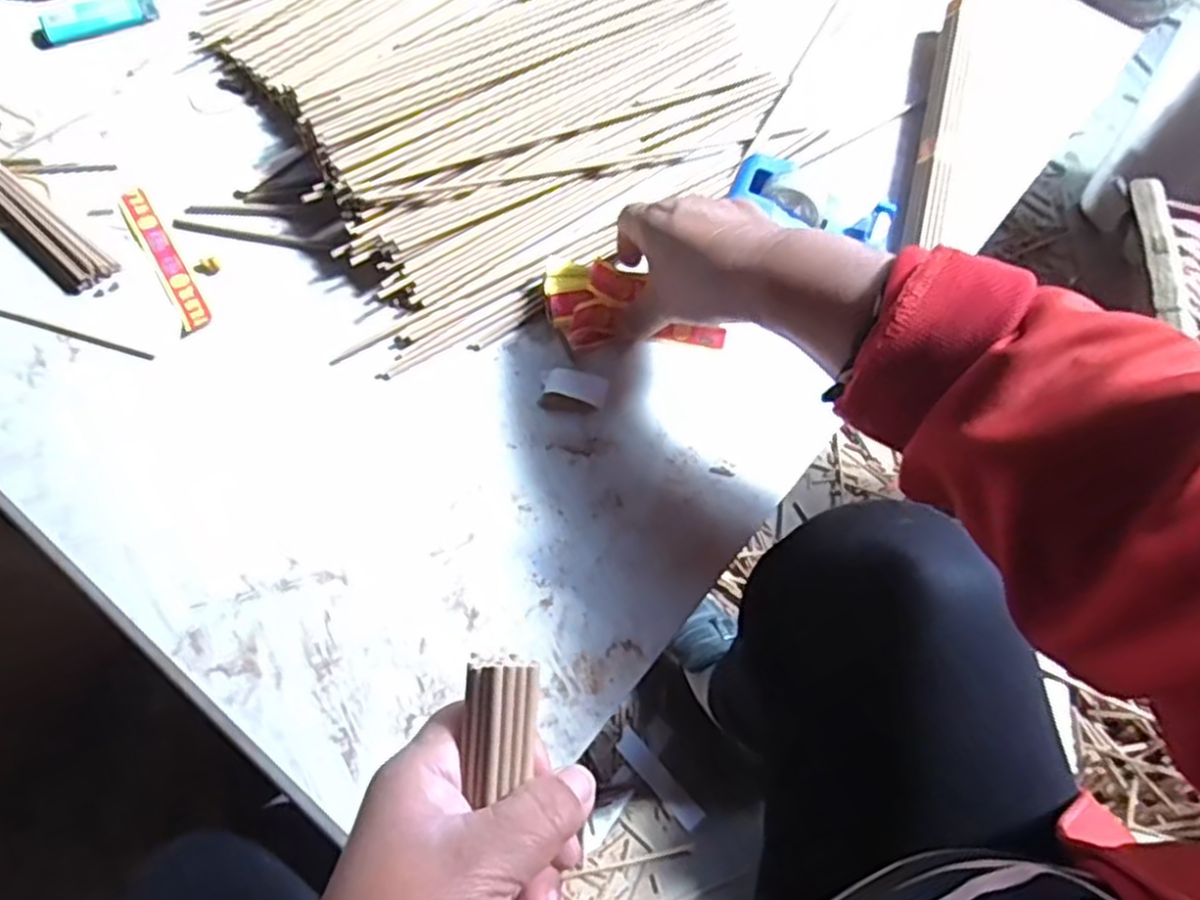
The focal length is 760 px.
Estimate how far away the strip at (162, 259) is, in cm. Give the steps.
Endpoints: (126, 191), (201, 329)
Real size ≈ 9.6 cm
Size in the image = sqrt((201 - 126)^2 + (329 - 191)^2) = 157 px
Depth = focal length * real size / size in the image = 760 * 9.6 / 157 = 46.5 cm
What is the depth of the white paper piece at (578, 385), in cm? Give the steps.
Endpoints: (542, 385), (607, 395)
Real size ≈ 3.8 cm
Size in the image = sqrt((607 - 542)^2 + (395 - 385)^2) = 66 px
Depth = focal length * real size / size in the image = 760 * 3.8 / 66 = 43.8 cm
